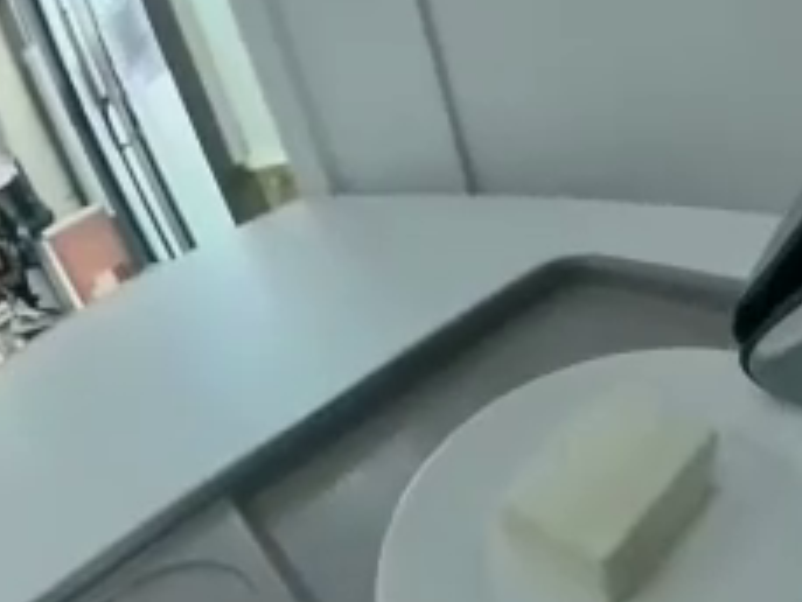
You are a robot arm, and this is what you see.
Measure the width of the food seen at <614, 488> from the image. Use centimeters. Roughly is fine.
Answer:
Approx. 4 cm.
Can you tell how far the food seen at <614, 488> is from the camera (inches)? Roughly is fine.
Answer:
Approx. 5 in.
